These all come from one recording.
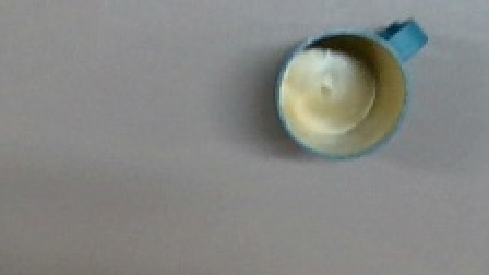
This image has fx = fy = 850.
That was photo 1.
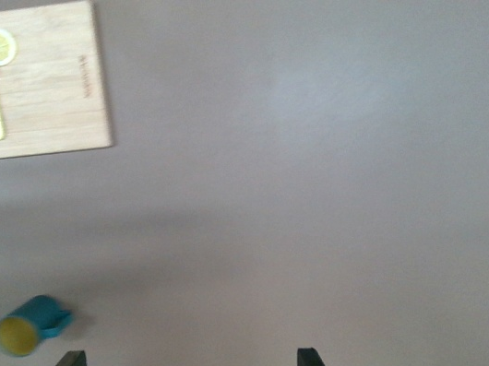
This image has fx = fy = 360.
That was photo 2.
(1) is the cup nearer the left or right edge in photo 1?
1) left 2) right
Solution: 2)
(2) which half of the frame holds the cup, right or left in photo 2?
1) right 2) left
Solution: 2)
